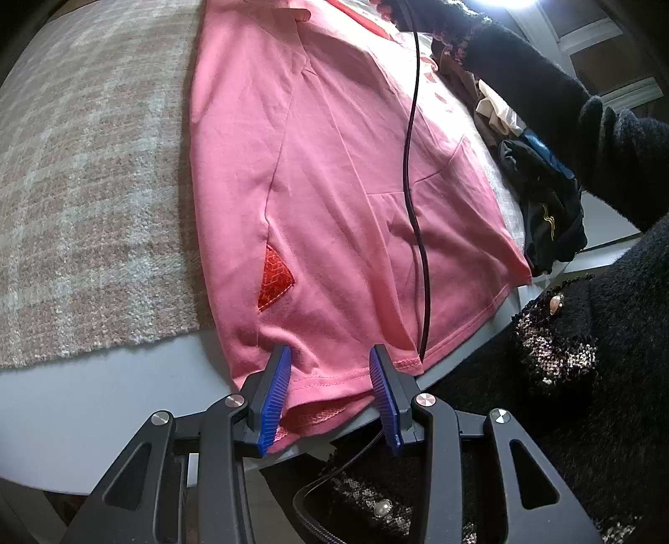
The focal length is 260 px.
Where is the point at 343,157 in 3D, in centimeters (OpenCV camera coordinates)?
(0.9, -8.8, 16.6)

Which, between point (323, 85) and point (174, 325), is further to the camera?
point (323, 85)

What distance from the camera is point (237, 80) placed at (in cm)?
13.1

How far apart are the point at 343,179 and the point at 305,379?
0.124 m

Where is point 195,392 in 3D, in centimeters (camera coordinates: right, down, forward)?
(-6.4, 5.2, 10.0)

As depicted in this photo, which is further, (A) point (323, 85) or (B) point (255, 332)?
(A) point (323, 85)

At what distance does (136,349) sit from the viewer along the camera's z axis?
90mm

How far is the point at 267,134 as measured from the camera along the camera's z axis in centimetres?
13.9

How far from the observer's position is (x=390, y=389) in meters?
0.085

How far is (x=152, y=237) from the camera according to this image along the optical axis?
102 mm

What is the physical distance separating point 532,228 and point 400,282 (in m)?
0.325

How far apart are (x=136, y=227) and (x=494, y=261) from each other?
0.301 metres

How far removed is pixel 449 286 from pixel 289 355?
14.8 cm

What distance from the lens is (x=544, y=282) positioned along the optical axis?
1.165 feet

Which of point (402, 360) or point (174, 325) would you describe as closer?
point (174, 325)

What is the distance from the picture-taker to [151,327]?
0.312ft

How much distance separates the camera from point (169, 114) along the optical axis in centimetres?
11.2

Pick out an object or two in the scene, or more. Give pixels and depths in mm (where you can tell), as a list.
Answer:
- pink cotton T-shirt [335,188]: 154 mm
- black cable [405,167]
- beige checked woven cloth [92,176]
- pale grey table [84,402]
